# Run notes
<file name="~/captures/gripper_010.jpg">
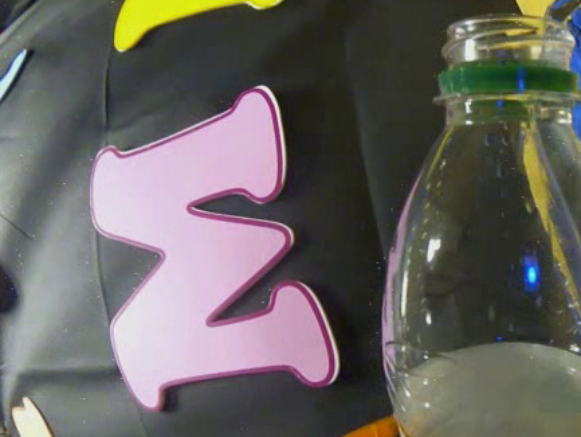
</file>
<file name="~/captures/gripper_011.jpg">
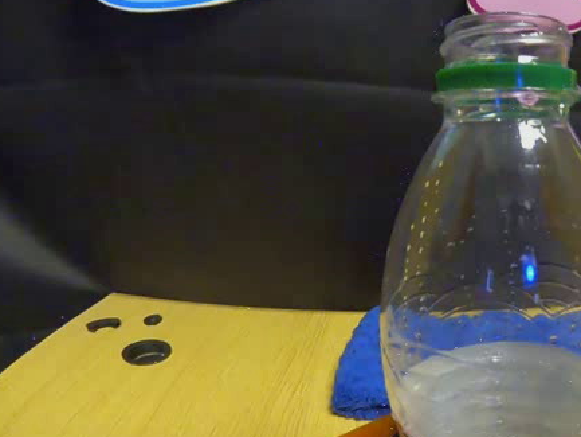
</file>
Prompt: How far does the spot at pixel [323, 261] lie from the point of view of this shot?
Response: 44.8 centimetres

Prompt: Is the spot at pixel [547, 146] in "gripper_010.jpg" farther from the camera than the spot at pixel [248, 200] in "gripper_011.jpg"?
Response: Nope

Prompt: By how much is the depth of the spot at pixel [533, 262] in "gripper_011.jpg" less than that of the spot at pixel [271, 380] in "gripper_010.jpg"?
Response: 36.6 centimetres

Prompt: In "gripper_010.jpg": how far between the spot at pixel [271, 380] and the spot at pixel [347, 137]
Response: 30.2 centimetres

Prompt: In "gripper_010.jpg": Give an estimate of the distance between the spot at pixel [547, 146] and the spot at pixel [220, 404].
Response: 47.5 centimetres

